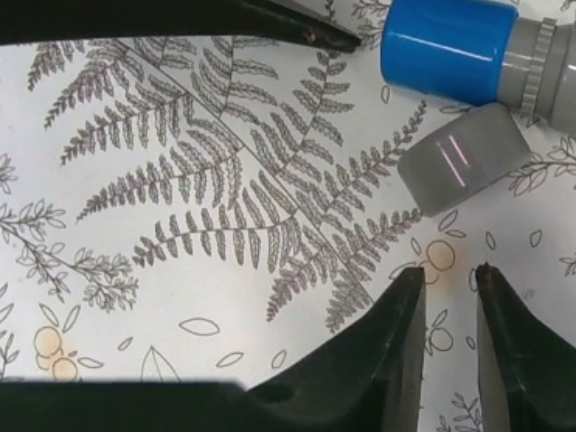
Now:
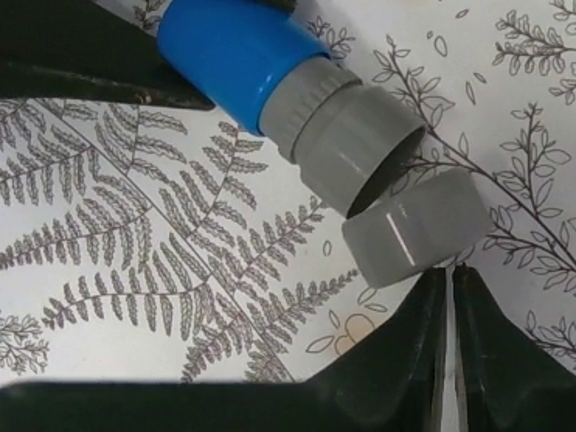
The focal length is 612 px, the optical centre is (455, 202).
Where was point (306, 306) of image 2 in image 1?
[389, 235]
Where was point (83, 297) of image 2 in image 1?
[173, 235]
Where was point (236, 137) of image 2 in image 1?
[325, 80]
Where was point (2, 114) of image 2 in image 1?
[102, 65]
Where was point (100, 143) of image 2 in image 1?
[195, 90]
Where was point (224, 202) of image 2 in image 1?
[312, 140]
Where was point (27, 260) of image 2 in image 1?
[120, 201]
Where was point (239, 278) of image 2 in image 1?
[325, 211]
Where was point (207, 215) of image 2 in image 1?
[295, 152]
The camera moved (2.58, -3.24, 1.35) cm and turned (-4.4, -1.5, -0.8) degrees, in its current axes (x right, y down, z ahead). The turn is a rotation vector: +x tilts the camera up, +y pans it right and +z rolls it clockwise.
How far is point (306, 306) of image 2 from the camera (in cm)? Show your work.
Match in image 1: (389, 235)
Lens distortion: small
Corrected for the turn = (389, 235) rotated by (4.4, 1.5, 0.8) degrees = (405, 187)
Disparity in y = 187 - 306 = -119 px
Pixels from centre = 187 - 202 = -15 px
Depth = (focal length * move down - pixels from centre * move ahead) / disparity = (612 * (-3.24) - (-15) * 1.35) / (-119) = (-1982.88 - (-20.25)) / (-119) = -1962.63 / (-119) = 16.5 cm
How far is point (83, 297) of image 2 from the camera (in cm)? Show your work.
Match in image 1: (173, 235)
Lens distortion: small
Corrected for the turn = (173, 235) rotated by (4.4, 1.5, 0.8) degrees = (192, 184)
Disparity in y = 184 - 297 = -113 px
Pixels from centre = 184 - 202 = -18 px
Depth = (focal length * move down - pixels from centre * move ahead) / disparity = (612 * (-3.24) - (-18) * 1.35) / (-113) = (-1982.88 - (-24.3)) / (-113) = -1958.58 / (-113) = 17.3 cm
